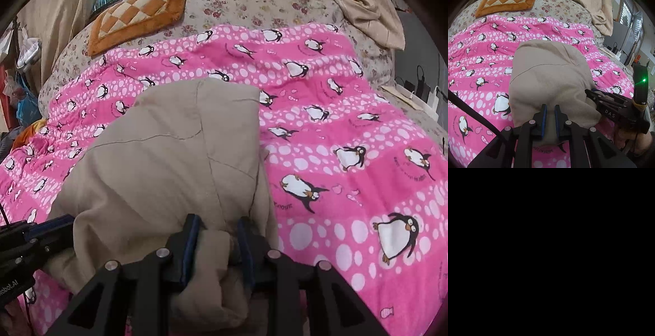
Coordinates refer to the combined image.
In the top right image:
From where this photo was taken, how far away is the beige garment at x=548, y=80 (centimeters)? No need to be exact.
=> It's about 13 cm away.
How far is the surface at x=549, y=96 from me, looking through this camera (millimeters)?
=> It's about 122 mm away.
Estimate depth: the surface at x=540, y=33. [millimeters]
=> Estimated at 354 mm.
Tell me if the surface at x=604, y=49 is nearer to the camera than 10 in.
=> no
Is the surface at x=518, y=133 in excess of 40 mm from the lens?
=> yes
